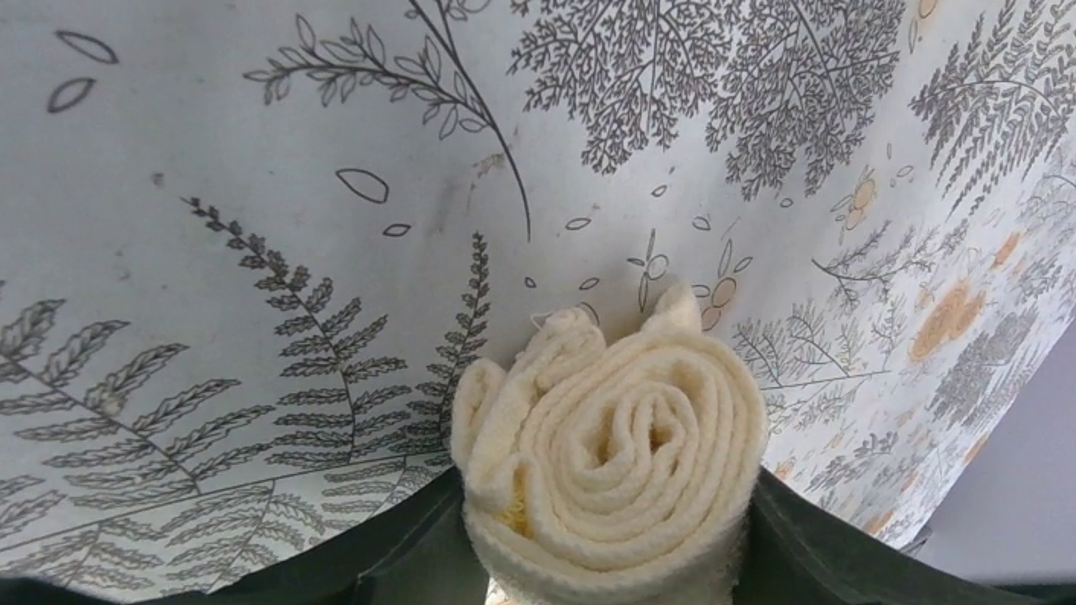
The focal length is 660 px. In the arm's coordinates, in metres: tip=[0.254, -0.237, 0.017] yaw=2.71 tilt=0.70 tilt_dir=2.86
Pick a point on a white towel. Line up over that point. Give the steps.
White towel: at (611, 435)
Going straight down, the gripper lands at: (561, 415)
Offset right in the image ≈ -0.007 m (as if seen from straight overhead; perspective puts the point's pixel right of the landing spot)
Offset up in the image ≈ 0.024 m (as if seen from straight overhead; perspective puts the point's pixel below the landing spot)
Image right, in the arm's axes = (cos(yaw), sin(yaw)) = (cos(2.71), sin(2.71)) = (-0.908, 0.418)
Image up, in the arm's axes = (-sin(yaw), cos(yaw)) = (-0.418, -0.908)
Move = offset right × image right + offset up × image up = -0.007 × (-0.908, 0.418) + 0.024 × (-0.418, -0.908) = (-0.004, -0.025) m
New position = tip + move = (0.254, -0.237) + (-0.004, -0.025) = (0.250, -0.262) m
Length of the move = √((-0.004)² + (-0.025)²) = 0.025 m
Lined up before moving (within 0.02 m)? 0.025 ≥ 0.02, so no
